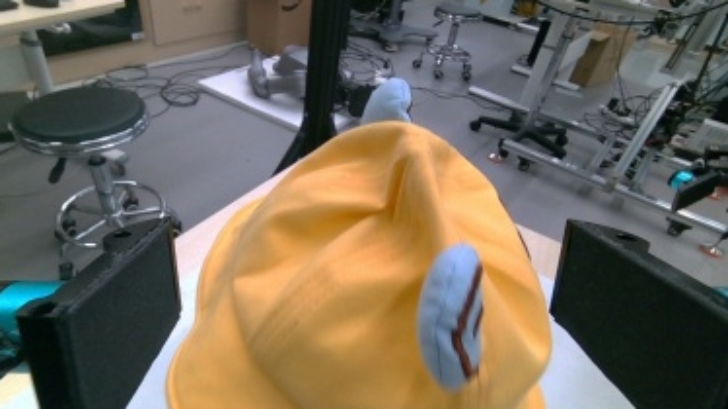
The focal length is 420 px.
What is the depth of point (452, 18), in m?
2.78
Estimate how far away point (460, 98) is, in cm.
270.4
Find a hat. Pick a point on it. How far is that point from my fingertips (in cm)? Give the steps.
Where the fingertips would meet: at (359, 243), depth ≈ 11.4 cm
Hat: at (339, 304), depth ≈ 16.3 cm
Ahead = object depth − fingertip depth = 16.3 − 11.4 = 4.9 cm
Right of the fingertips ≈ -0.3 cm
Down from the fingertips ≈ 2.7 cm
Straight-line distance = √(ahead² + right² + down²) = √(4.9² + (-0.3)² + 2.7²) = 5.6 cm
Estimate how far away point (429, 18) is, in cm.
407.6
